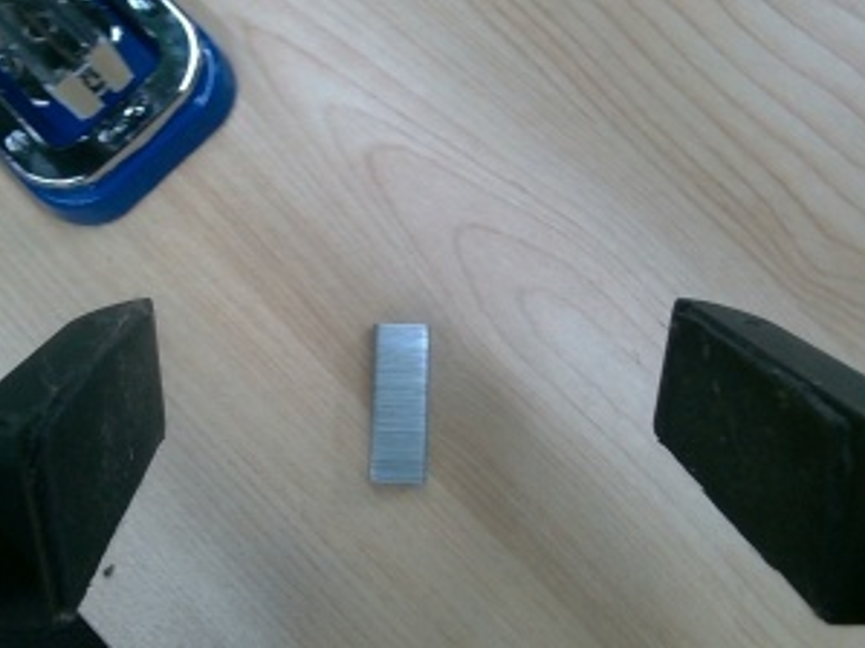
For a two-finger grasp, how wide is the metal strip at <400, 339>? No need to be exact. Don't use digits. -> One centimetre
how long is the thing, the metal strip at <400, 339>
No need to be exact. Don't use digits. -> Three centimetres
